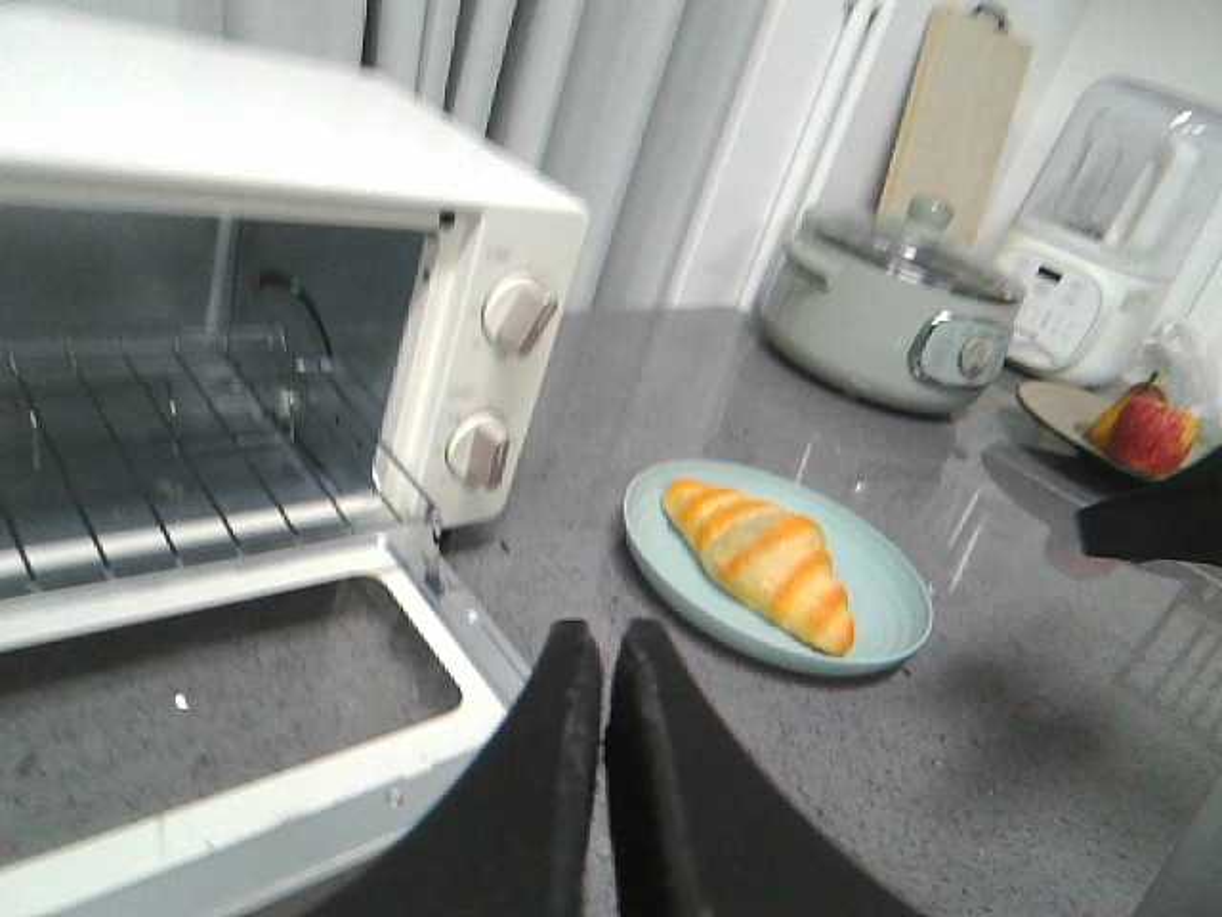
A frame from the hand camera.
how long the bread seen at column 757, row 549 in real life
It's 5.4 in long.
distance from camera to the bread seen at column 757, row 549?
The bread seen at column 757, row 549 sits about 21.6 in away.
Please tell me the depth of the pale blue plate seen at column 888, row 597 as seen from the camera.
23.2 in.
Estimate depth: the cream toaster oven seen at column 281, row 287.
Maybe 20.6 in.
